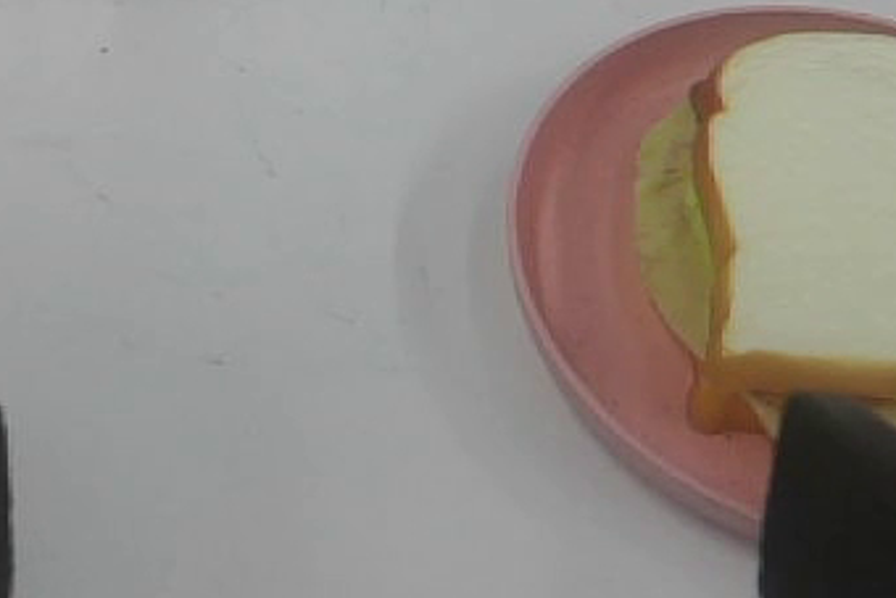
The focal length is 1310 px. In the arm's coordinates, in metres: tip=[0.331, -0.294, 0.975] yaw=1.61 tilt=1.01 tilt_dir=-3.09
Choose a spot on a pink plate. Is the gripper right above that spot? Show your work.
Pink plate: at (573, 233)
Where the gripper would land: below the picture
Gap right in the picture ≈ 0.066 m
Gap up in the picture ≈ 0.198 m
Picture right, in the arm's axes = (cos(yaw), sin(yaw)) = (cos(1.61), sin(1.61)) = (-0.039, 0.999)
Picture up, in the arm's axes = (-sin(yaw), cos(yaw)) = (-0.999, -0.039)
Move = gap right * picture right + gap up * picture up = 0.066 * (-0.039, 0.999) + 0.198 * (-0.999, -0.039) = (-0.200, 0.058) m
Target = tip + move = (0.331, -0.294) + (-0.200, 0.058) = (0.131, -0.236) m
Length of the move = sqrt((-0.200)^2 + 0.058^2) = 0.208 m
Lined up (within 0.02 m)? 0.208 >= 0.02, so no
